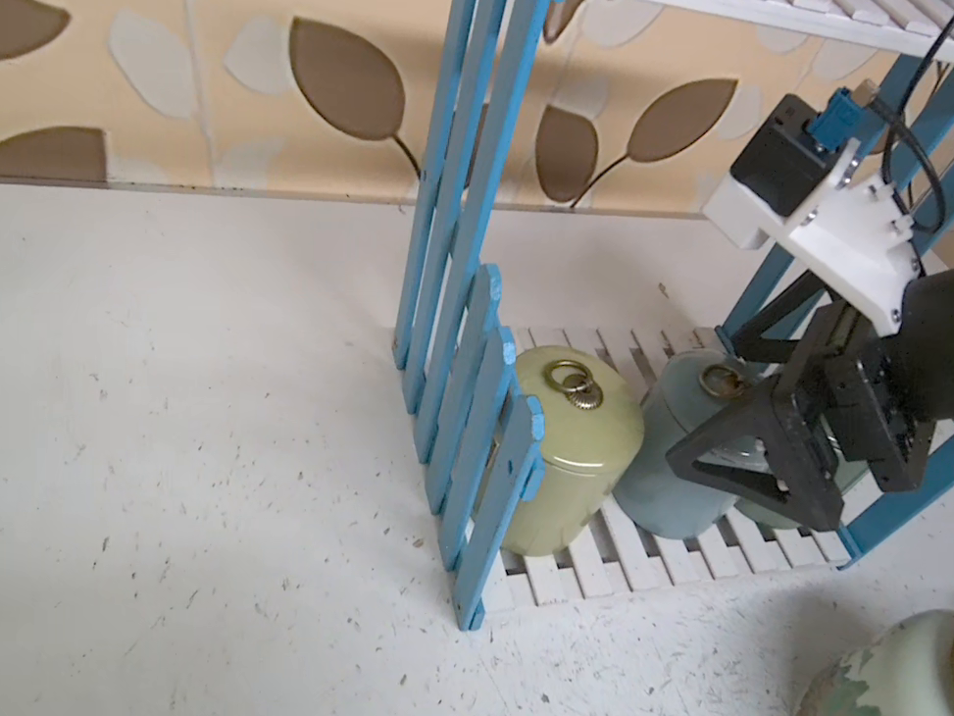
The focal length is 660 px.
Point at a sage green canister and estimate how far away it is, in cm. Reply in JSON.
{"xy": [591, 414], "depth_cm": 32.8}
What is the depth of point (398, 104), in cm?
56.0
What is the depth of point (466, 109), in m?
0.301
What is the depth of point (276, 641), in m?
0.336
